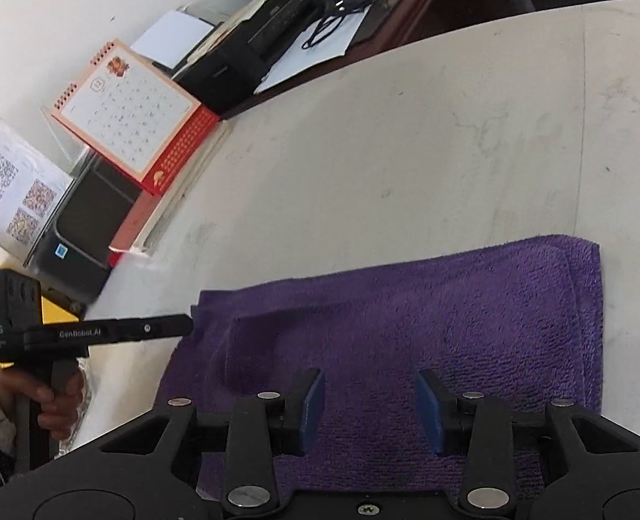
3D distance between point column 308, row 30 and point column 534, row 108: 77.9 cm.
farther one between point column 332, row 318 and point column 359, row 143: Point column 359, row 143.
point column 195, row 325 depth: 34.8 cm.
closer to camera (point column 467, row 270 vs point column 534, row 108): Point column 467, row 270.
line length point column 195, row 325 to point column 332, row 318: 15.7 cm.
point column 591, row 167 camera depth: 19.1 cm.
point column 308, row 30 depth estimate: 86.2 cm.
